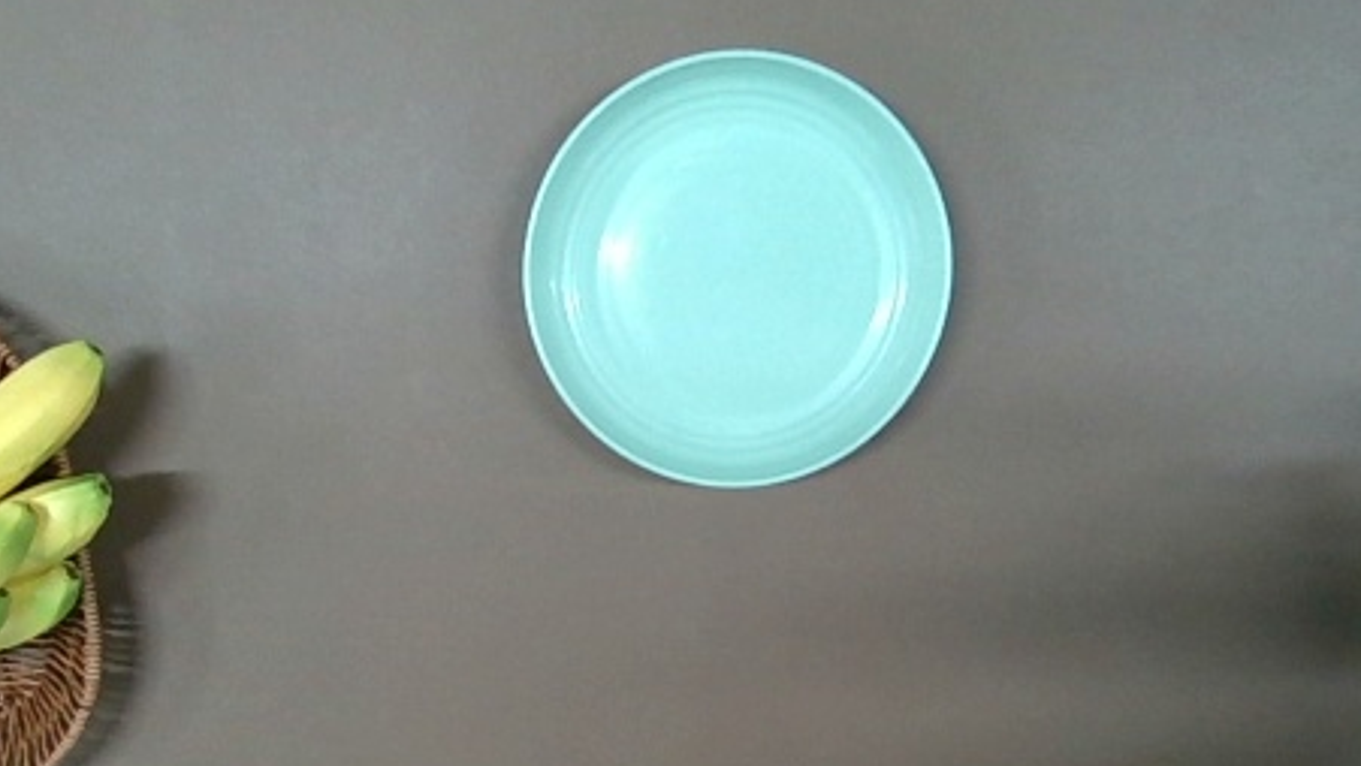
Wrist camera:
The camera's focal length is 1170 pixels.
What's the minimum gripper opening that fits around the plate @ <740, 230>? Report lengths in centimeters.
19.9 cm wide.
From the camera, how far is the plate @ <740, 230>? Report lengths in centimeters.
Around 55.6 cm.
